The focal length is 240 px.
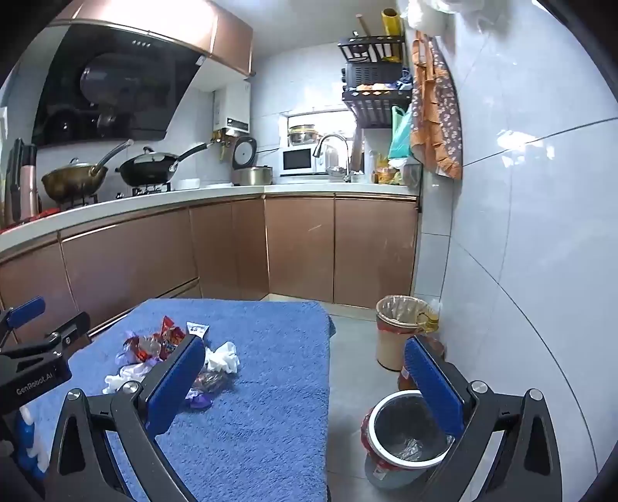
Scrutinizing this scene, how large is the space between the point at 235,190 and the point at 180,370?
1189 mm

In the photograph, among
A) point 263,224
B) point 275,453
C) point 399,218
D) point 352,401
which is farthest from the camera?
point 263,224

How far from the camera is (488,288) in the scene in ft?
1.50

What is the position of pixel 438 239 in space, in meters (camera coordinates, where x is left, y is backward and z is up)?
(-0.601, -0.947, 0.136)

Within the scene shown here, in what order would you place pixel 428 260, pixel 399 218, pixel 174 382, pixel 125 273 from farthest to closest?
pixel 399 218 → pixel 428 260 → pixel 125 273 → pixel 174 382

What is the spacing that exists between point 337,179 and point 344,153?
21.4 centimetres

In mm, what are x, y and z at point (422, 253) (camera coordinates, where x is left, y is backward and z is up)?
(-538, -1000, 73)

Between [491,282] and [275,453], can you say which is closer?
[275,453]

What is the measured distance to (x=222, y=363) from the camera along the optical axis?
351mm

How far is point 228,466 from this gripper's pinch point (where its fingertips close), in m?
0.25

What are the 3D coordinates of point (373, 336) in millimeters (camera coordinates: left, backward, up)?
(-378, -1250, -375)

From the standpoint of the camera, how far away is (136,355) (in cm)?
32.7

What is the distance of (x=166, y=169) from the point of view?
0.91 metres

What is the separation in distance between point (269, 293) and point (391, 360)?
3.088ft

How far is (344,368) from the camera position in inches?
40.37

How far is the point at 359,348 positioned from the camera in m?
1.16

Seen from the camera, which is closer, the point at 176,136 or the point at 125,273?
the point at 125,273

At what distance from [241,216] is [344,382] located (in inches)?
38.32

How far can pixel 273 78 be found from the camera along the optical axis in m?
1.61

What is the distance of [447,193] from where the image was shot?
86.4 centimetres

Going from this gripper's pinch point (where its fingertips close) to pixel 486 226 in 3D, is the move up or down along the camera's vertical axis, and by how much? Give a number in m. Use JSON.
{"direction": "up", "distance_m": 0.150}

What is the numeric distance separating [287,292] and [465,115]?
4.556 ft

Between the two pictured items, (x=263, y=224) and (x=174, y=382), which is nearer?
(x=174, y=382)

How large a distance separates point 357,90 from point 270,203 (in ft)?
2.79

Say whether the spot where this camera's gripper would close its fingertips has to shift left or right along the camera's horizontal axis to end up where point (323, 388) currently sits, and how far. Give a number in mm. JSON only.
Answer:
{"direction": "right", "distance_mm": 28}

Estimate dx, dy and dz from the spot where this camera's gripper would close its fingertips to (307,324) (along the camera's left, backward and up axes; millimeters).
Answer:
(-4, -425, -93)

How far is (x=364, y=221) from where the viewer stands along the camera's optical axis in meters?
1.23
